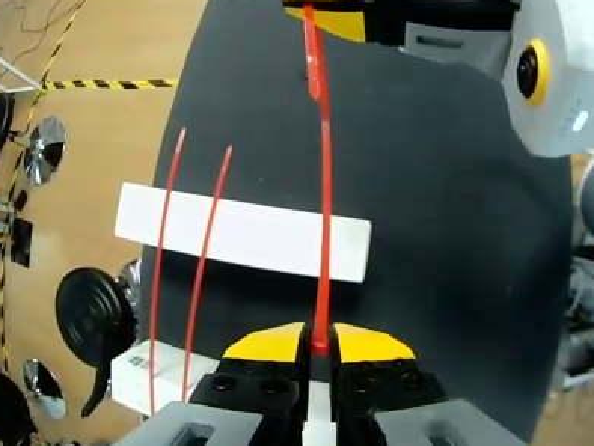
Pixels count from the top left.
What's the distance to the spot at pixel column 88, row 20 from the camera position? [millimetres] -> 1354 mm
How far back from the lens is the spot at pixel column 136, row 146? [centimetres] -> 126.8 cm
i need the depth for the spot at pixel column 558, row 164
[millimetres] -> 409 mm
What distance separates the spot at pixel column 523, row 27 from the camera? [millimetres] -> 93 mm
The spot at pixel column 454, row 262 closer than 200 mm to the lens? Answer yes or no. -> No
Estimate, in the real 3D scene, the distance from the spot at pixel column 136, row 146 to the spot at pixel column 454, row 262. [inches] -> 52.3 in
